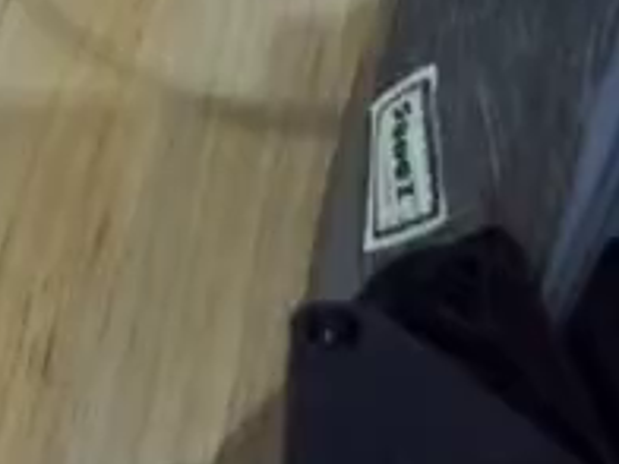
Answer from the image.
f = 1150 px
How far are the surface at column 77, row 203 and the surface at column 11, row 80 from each other?
Options: 2.0 cm | 3.8 cm
Answer:
3.8 cm
What's the distance from my viewpoint to the small white label near column 405, row 162?
Options: 37.6 cm | 14.6 cm | 60.4 cm | 23.4 cm
Answer:
23.4 cm
The surface at column 465, row 209 is it farther from camera than the surface at column 11, row 80?
Options: No | Yes
Answer:
No
is the camera less than 60 cm away from the surface at column 77, row 203
Options: No | Yes
Answer:
Yes
How far is the surface at column 579, row 187 from where the picture was taken?
Options: 9.7 cm | 4.6 cm | 20.6 cm
Answer:
20.6 cm
camera to the surface at column 197, row 190 distance pls
Options: 27.1 cm | 47.5 cm
Answer:
27.1 cm
